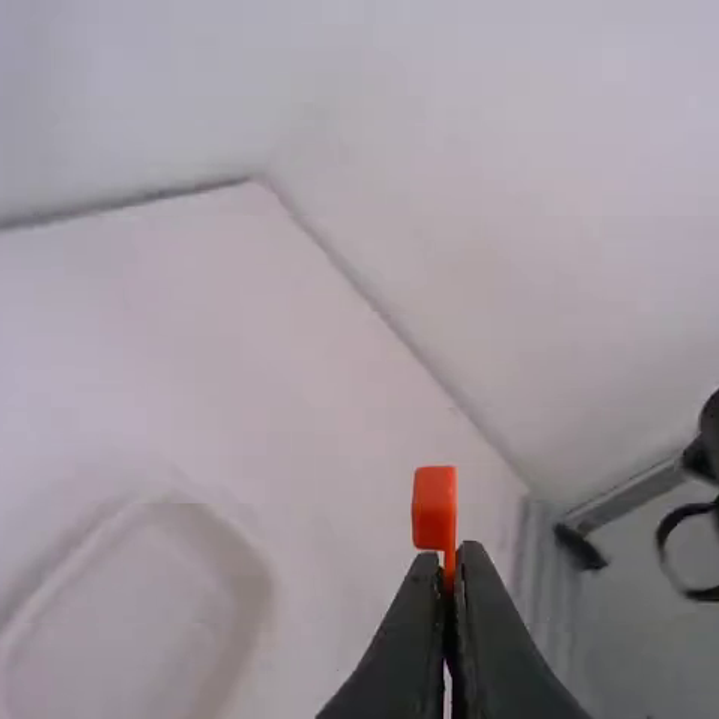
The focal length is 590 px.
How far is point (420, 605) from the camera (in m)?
0.071
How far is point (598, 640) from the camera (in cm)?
100.0
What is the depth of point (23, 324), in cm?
47.2
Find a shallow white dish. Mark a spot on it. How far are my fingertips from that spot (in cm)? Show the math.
Where the fingertips would meet: at (450, 577), depth: about 9.5 cm
Shallow white dish: at (143, 625), depth: about 40.7 cm
Ahead = object depth - fingertip depth = 40.7 - 9.5 = 31.2 cm
Right of the fingertips: about -21.4 cm
Down from the fingertips: about 14.8 cm
Distance = sqrt(ahead^2 + right^2 + down^2) = sqrt(31.2^2 + (-21.4)^2 + 14.8^2) = 40.6 cm
